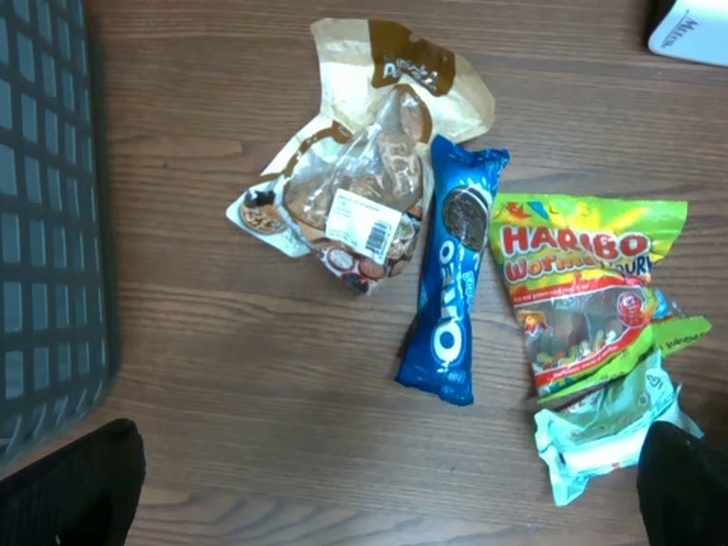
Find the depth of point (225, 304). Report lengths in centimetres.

40.3 centimeters

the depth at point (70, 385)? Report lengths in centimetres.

31.1 centimeters

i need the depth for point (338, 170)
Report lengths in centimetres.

35.8 centimeters

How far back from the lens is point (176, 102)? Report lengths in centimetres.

41.3 centimeters

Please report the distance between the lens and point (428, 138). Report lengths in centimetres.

37.8 centimeters

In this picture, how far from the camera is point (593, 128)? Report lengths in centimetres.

39.2 centimeters

